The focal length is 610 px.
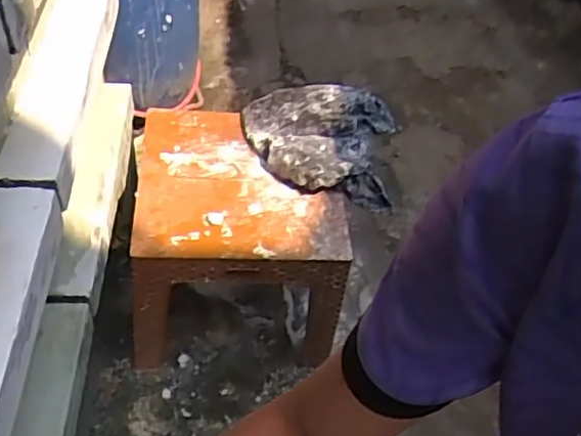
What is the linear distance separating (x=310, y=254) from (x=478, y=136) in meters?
1.178

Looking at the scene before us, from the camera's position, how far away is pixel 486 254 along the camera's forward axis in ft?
0.970

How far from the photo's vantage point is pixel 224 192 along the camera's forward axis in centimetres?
135.2

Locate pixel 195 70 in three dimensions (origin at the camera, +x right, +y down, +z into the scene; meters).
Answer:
(-0.312, -0.487, 2.026)

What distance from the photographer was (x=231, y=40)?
8.414 ft

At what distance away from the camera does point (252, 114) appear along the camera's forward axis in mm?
1458

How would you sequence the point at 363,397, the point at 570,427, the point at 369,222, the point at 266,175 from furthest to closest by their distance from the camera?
the point at 369,222 → the point at 266,175 → the point at 363,397 → the point at 570,427

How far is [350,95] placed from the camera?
4.638 ft

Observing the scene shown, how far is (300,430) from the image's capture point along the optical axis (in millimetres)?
444

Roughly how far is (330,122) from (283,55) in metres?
1.120

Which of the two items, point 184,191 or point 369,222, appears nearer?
point 184,191

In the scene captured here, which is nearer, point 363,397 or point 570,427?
point 570,427

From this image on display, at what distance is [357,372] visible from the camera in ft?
1.385

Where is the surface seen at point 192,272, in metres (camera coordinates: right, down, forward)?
(-0.199, 0.111, 1.252)

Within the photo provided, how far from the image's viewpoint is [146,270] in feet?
4.113

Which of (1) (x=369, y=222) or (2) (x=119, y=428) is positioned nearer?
(2) (x=119, y=428)

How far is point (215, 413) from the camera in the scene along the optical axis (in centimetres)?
149.4

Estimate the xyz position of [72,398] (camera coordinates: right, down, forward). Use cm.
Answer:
(-35.0, 28.9, 98.3)

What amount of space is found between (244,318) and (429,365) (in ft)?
4.356

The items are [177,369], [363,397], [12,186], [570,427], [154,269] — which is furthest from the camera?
[177,369]

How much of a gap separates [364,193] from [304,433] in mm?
970

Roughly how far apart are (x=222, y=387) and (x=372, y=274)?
0.563 metres

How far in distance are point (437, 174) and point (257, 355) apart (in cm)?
87.8
